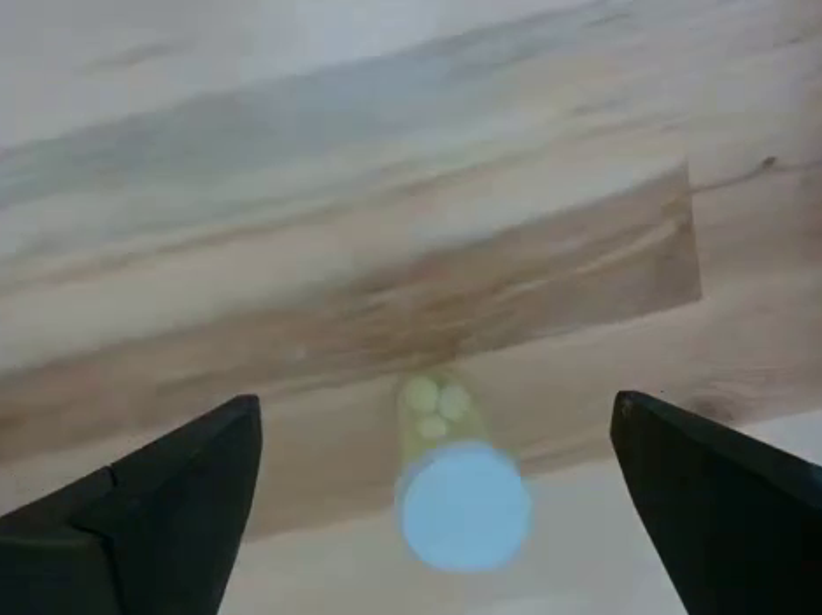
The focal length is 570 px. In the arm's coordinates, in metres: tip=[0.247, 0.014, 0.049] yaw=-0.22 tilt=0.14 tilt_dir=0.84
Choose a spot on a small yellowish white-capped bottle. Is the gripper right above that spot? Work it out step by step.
Small yellowish white-capped bottle: at (463, 500)
Spot straight below the gripper: (407, 341)
Gap right in the picture ≈ 0.004 m
Gap up in the picture ≈ -0.015 m
Picture right, in the arm's axes = (cos(yaw), sin(yaw)) = (cos(-0.22), sin(-0.22)) = (0.976, -0.218)
Picture up, in the arm's axes = (-sin(yaw), cos(yaw)) = (0.218, 0.976)
Move = gap right × picture right + gap up × picture up = 0.004 × (0.976, -0.218) + (-0.015) × (0.218, 0.976) = (0.001, -0.016) m
Goal = tip + move = (0.247, 0.014) + (0.001, -0.016) = (0.248, -0.002) m
Length of the move = √(0.001² + (-0.016)²) = 0.016 m
Lined up (within 0.02 m)? 0.016 < 0.02, so yes
